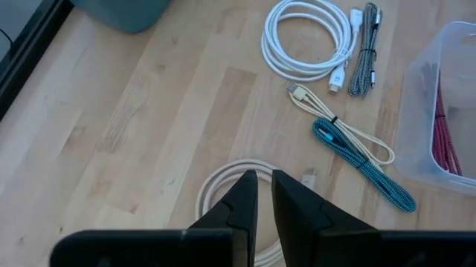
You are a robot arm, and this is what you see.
* **claw tip to the white connector @ (338, 74) distance (metres):** 0.304
